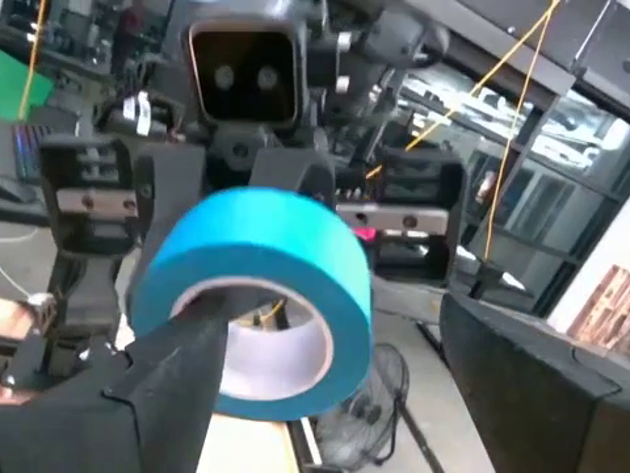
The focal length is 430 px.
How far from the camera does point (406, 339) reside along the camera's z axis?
3262 mm

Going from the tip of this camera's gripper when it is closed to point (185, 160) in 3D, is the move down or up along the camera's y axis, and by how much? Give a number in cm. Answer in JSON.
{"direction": "up", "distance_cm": 4.8}

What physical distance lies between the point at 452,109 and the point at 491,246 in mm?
1476

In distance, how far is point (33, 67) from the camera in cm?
285.7

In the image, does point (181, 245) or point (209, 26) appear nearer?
point (181, 245)

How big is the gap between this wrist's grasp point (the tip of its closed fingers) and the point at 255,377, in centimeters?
3.4

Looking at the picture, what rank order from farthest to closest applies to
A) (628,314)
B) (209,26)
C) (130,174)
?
(628,314)
(130,174)
(209,26)

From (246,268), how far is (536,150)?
14.466 feet

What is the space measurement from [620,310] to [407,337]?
2.431 metres

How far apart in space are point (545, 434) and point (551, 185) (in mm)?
4647

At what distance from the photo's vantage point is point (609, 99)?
3726 millimetres

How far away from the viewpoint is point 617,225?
4.263 m

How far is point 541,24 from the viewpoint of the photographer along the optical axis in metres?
3.295

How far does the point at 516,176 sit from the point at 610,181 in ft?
3.390

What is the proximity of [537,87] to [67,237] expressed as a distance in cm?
415.1

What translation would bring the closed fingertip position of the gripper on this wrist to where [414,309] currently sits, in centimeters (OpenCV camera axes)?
(85.2, 61.6, 361.9)

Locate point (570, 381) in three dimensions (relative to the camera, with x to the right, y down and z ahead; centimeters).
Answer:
(3.8, 2.2, 6.5)

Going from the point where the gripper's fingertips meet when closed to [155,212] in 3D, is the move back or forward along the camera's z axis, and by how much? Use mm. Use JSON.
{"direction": "forward", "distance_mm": 41}

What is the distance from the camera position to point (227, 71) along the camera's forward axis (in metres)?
0.179

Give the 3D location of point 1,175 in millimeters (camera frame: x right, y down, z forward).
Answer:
(-703, -137, 922)

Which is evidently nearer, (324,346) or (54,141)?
(324,346)

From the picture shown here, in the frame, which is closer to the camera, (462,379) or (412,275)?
(462,379)

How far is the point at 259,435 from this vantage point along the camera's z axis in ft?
2.228

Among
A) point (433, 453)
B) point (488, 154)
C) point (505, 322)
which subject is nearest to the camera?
point (505, 322)

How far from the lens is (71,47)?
311.2 cm

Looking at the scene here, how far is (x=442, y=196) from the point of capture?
177mm

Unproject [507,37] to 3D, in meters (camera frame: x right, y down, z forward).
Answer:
(1.450, -1.503, 3.237)
